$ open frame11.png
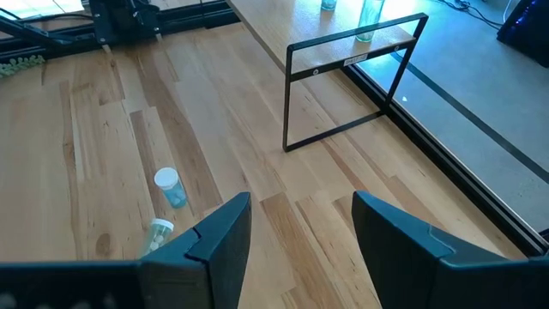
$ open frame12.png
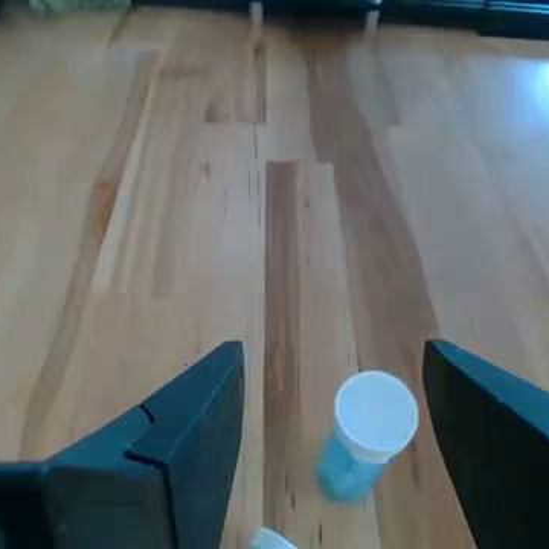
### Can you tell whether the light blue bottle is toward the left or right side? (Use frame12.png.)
right

